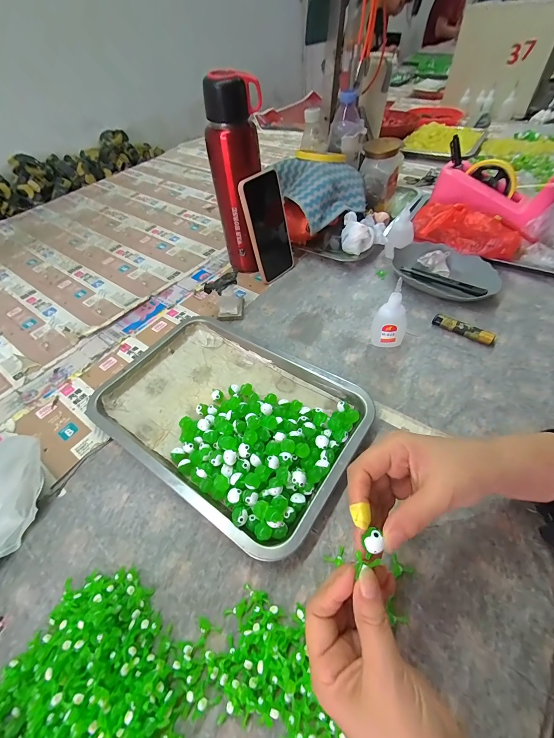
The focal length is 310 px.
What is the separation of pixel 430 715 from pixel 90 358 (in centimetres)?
51.0

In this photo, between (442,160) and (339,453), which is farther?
(442,160)

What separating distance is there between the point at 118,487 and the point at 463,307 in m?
0.528

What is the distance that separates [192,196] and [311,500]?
81.0cm

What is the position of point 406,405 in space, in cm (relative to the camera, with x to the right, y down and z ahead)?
(15.6, 4.4, 37.6)

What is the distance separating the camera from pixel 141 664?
0.237 meters

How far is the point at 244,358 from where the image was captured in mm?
441

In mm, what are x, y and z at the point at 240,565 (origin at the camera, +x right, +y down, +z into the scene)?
(-33, 180, 284)

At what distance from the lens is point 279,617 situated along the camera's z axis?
0.839 feet

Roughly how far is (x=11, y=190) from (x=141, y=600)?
189.6 centimetres

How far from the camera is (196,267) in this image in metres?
0.603

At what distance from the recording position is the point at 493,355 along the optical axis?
0.414 meters

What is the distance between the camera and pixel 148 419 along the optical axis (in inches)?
15.24

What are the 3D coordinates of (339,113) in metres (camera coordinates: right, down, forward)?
(0.123, -0.509, 0.618)

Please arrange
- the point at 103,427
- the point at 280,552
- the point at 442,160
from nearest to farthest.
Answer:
the point at 280,552 → the point at 103,427 → the point at 442,160

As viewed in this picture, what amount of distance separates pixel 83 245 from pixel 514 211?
83.9cm

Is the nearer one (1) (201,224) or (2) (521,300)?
(2) (521,300)

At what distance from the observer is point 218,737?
0.218 metres

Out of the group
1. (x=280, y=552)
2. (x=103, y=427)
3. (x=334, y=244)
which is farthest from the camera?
(x=334, y=244)

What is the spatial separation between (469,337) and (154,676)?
493 millimetres

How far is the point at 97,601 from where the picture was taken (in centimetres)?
26.2

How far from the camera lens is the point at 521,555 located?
0.887ft

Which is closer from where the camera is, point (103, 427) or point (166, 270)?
point (103, 427)
